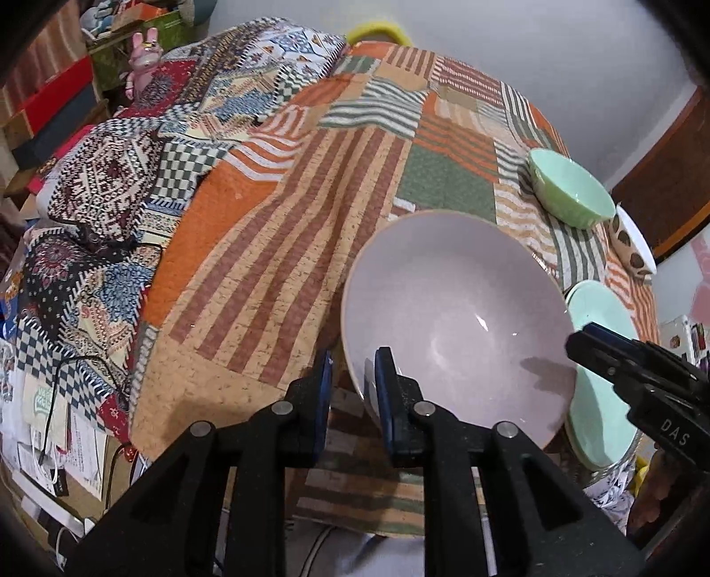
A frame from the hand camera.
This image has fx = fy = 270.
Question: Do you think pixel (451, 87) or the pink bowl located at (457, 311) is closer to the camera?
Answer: the pink bowl located at (457, 311)

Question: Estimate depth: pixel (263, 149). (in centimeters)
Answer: 27.8 cm

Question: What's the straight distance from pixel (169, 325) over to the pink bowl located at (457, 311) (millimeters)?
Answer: 191 mm

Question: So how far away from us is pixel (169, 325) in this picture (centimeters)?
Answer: 15.0 cm

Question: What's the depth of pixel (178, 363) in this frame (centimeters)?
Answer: 14.0 cm

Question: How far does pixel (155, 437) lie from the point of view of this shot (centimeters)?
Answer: 11.5 cm

